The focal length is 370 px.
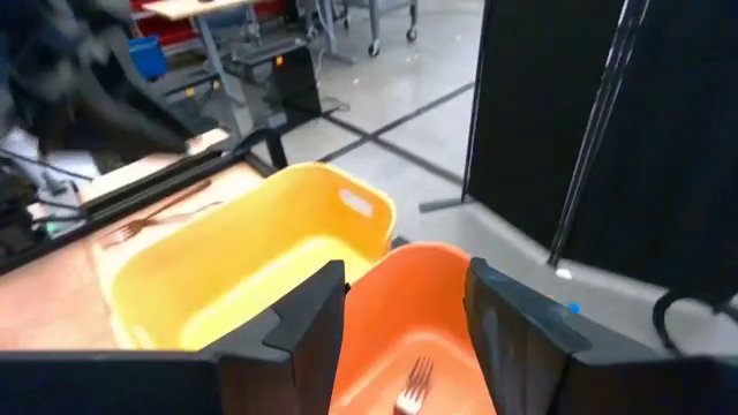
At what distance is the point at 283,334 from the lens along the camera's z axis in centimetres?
6.2

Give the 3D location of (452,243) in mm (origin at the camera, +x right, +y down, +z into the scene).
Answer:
(370, 155, 1686)

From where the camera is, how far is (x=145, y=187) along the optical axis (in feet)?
2.242

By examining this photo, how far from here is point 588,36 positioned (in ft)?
3.504

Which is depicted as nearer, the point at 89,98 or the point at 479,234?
the point at 89,98

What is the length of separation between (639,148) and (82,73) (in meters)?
1.337

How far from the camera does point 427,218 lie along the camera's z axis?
6.022 feet

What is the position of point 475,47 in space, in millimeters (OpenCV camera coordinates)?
(1033, -1596, 3647)

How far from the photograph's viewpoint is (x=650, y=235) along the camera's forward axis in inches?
48.86

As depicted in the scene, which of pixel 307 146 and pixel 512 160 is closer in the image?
pixel 512 160

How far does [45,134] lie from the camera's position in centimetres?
20.2

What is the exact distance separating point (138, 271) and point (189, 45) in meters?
4.095

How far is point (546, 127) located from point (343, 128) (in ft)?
5.247

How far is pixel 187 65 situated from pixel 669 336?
3933 mm

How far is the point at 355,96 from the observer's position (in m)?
3.061

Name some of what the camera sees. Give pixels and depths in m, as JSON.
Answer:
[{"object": "fork", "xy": [415, 386], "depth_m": 0.369}]

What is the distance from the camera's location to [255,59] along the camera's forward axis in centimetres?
236.3

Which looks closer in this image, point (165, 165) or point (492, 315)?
point (492, 315)
